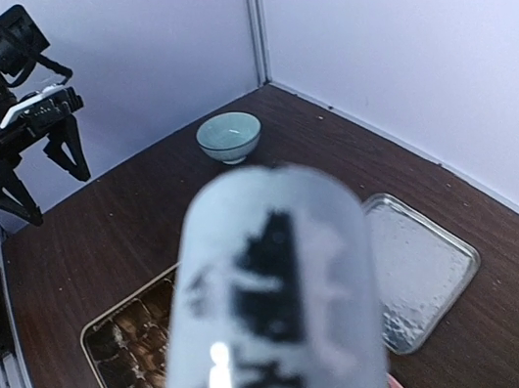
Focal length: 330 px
**How far does the arm still need to advance before the fingertips are even with the tray seen at (426, 266)? Answer in cm.**
25.9 cm.

**So is the tray seen at (426, 266) left of the fingers, or right of them?**
Right.

